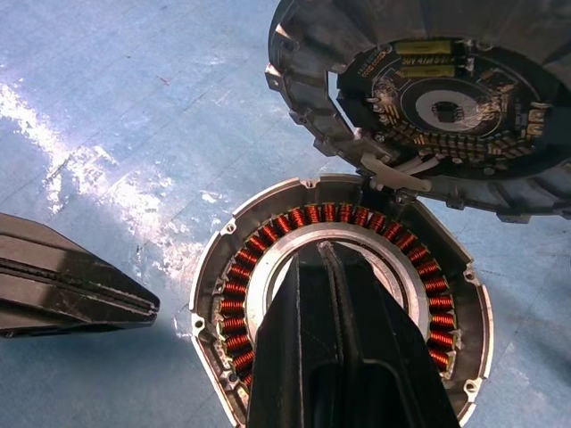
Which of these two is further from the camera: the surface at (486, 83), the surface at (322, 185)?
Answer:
surface at (322, 185)
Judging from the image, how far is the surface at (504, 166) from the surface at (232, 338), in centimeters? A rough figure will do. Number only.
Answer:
10
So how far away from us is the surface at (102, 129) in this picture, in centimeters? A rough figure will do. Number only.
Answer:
19
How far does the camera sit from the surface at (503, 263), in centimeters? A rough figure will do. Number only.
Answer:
15
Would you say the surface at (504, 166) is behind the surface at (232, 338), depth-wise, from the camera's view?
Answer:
no
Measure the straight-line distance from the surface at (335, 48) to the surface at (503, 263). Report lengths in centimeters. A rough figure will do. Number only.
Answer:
13
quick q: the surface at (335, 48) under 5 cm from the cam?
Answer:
no
